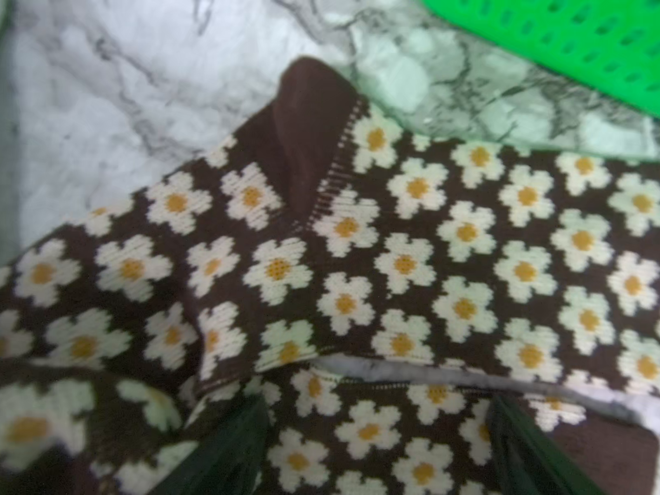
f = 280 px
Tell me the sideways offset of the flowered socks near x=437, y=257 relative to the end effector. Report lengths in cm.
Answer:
right: 2.2 cm
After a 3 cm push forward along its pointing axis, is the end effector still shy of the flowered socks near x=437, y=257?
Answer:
no
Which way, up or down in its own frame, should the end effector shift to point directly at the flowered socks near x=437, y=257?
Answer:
up
